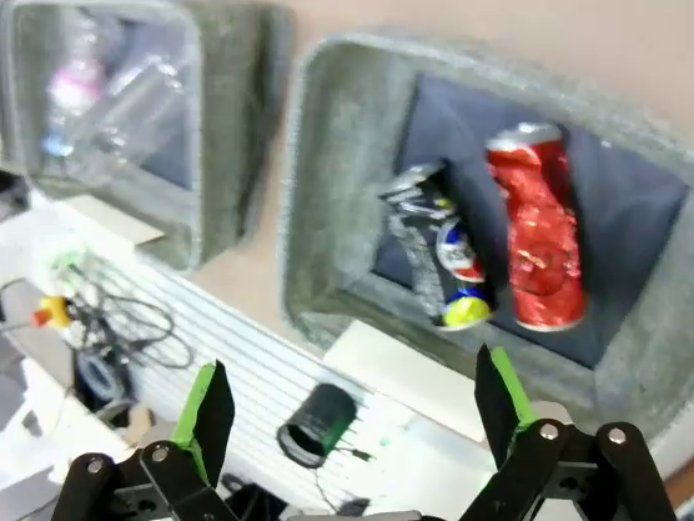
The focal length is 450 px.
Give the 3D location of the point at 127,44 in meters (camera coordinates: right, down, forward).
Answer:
(-0.225, -0.224, 0.397)

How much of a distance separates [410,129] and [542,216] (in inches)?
4.48

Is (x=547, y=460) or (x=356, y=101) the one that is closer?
(x=547, y=460)

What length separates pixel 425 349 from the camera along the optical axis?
0.347 metres

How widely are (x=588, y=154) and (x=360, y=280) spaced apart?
20.5 cm

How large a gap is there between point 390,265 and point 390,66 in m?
0.157

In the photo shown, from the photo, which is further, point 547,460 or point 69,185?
point 69,185

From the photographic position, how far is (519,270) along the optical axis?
279 mm

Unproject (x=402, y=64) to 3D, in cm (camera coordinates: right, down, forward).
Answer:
(3.8, -13.2, 28.7)

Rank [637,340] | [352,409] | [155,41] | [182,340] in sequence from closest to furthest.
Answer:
[637,340]
[155,41]
[352,409]
[182,340]

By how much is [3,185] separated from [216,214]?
211.2cm

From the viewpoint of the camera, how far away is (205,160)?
299 millimetres

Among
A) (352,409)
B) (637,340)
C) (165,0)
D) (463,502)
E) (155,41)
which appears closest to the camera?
(165,0)

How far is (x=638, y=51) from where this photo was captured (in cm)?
23.8

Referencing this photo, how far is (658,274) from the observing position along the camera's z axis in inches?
10.69

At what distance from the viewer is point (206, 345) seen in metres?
0.735

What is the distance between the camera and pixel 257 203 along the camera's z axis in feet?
1.335

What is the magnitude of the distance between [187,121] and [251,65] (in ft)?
0.398

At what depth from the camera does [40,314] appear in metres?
0.835

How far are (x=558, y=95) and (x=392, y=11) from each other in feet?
0.559

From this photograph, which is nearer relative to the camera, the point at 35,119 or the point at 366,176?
the point at 366,176

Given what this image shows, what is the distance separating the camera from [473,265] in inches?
11.75

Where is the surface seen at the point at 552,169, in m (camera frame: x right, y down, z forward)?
(0.127, -0.056, 0.259)
